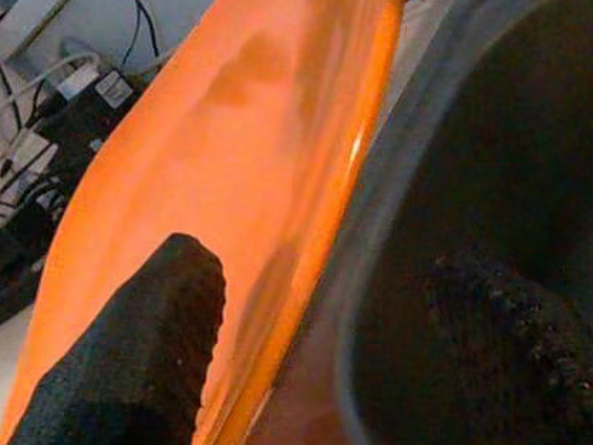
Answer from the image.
How far do you reckon the point at 553,50 is from the point at 440,16 (centimeters)? Use a full sentence. The vector from the point at 553,50 to the point at 440,16 has a length of 10.8 cm.
how far is it the point at 178,357 to the point at 450,145
(in centimeters) Use a full sentence. From the point at 178,357 to the point at 450,145 it is 27.1 cm.
distance the point at 575,178 and the point at 555,430
(in centimeters) Use a full sentence. The vector from the point at 575,178 to the point at 555,430 has a length of 34.3 cm.
Checking: how far is the point at 575,178 from my camera right now (centimeters)? Use a full sentence. Measured from the camera, the point at 575,178 is 36.9 cm away.
Give me the range from the camera to the point at 440,16. (in centimeters) Use a full sentence. Seen from the camera, the point at 440,16 lies at a depth of 43.4 cm.
I want to know how far the point at 553,50 is from the camera. (in centimeters) Use a full sentence. The camera is separated from the point at 553,50 by 35.3 cm.
